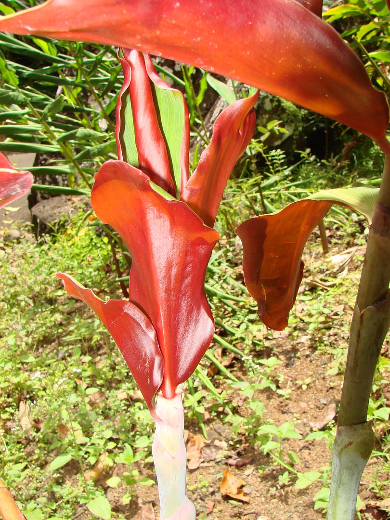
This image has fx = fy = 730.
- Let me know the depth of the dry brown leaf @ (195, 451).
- About 1109 mm.
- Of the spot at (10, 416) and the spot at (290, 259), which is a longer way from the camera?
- It's the spot at (10, 416).
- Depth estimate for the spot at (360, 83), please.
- The depth is 331 mm.
